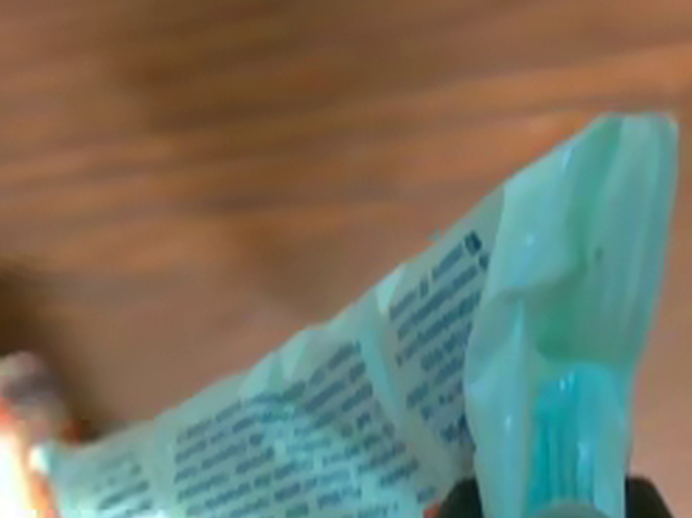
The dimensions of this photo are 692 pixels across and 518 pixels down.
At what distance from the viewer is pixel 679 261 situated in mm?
291

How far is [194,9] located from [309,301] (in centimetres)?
9.7

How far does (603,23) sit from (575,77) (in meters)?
0.021

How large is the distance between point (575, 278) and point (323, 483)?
5.9 cm

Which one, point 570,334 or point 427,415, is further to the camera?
point 427,415

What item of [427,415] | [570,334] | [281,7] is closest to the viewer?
[570,334]

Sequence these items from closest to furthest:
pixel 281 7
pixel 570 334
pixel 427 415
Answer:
1. pixel 570 334
2. pixel 427 415
3. pixel 281 7

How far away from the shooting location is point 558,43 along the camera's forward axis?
11.41 inches

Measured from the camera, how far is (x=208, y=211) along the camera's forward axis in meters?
0.293

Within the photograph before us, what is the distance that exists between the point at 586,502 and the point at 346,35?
23.5 centimetres

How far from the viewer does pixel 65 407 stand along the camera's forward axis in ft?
0.963

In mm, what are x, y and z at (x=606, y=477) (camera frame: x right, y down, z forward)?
(22, 19, 77)

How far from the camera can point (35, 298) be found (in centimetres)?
29.4

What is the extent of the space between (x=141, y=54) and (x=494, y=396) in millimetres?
238

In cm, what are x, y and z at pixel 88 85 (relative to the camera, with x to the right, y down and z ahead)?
(-7.5, -5.3, 29.3)

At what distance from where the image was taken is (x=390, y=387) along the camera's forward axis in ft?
0.382

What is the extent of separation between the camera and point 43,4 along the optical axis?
29.2cm

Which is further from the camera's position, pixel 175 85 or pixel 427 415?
pixel 175 85

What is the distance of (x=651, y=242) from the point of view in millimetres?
79

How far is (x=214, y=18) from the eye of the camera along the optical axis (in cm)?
29.2

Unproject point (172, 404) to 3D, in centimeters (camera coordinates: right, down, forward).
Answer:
(-5.0, 4.4, 29.4)

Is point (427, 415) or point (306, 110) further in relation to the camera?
point (306, 110)
